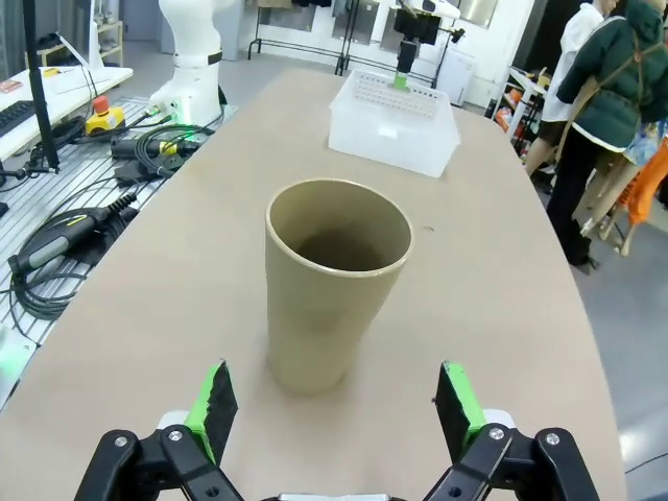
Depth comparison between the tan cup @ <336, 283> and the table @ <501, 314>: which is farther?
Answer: table
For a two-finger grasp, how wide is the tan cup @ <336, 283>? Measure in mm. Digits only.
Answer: 72
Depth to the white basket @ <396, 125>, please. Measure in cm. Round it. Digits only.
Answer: 55
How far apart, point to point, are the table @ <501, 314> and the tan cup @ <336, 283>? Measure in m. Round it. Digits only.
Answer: 0.29
